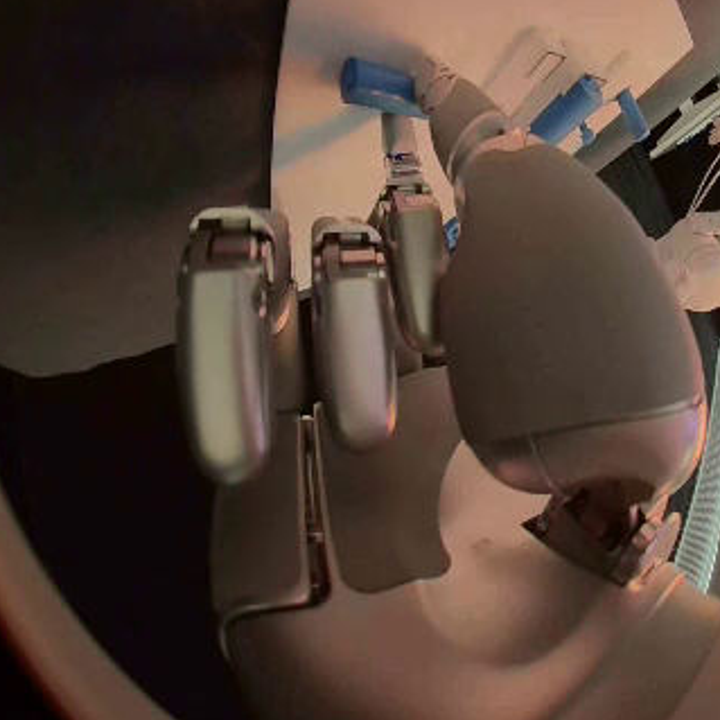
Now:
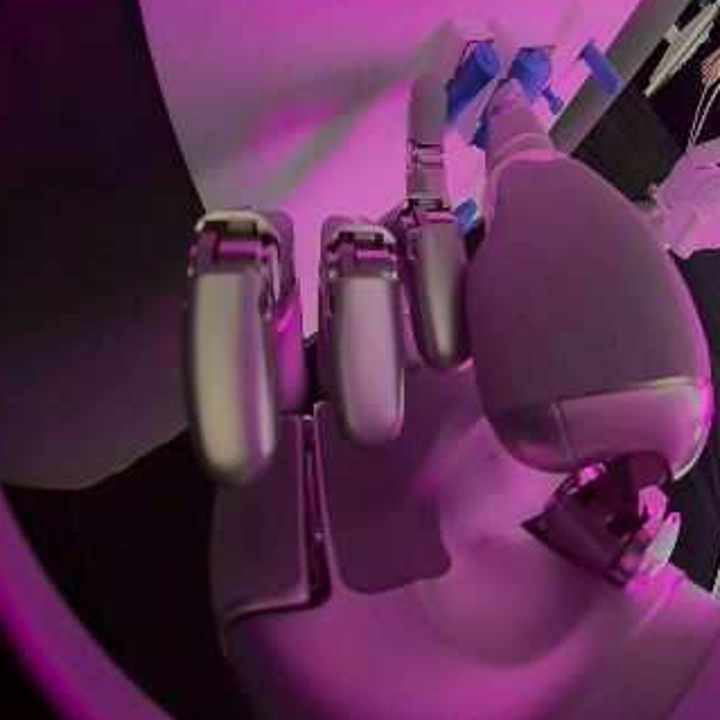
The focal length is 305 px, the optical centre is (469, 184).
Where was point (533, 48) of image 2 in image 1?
[591, 76]
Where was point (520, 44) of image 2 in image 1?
[583, 68]
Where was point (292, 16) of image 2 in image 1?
out of view
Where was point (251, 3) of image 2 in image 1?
out of view
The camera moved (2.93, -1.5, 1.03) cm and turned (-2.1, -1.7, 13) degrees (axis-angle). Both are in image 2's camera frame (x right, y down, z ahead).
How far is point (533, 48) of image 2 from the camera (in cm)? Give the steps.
In image 1: (591, 76)
Lens distortion: too large to triangulate
Estimated depth ≈ 15.7 cm
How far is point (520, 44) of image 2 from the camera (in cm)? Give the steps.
In image 1: (583, 68)
Lens distortion: too large to triangulate
Estimated depth ≈ 14.8 cm
